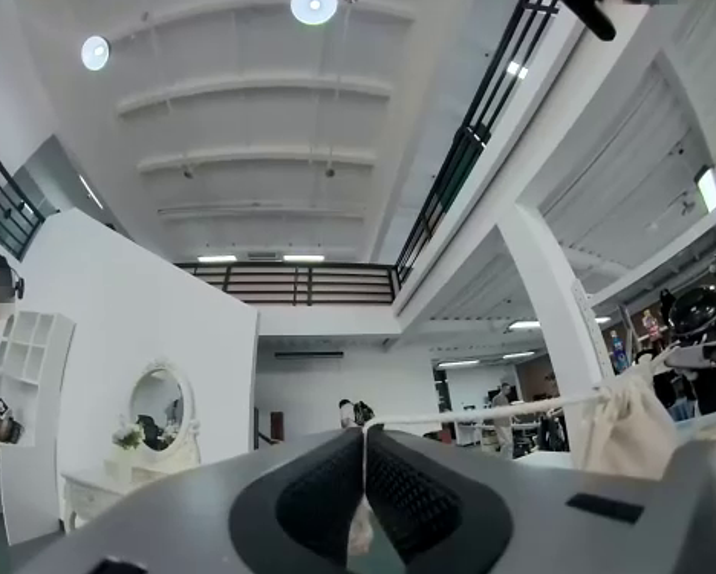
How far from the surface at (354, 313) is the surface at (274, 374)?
~196 centimeters
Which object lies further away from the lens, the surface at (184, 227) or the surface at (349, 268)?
the surface at (184, 227)
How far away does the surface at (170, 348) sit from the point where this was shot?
~146 centimeters
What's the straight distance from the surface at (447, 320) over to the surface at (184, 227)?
~737 centimeters
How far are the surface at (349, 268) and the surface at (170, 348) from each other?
~307 centimeters
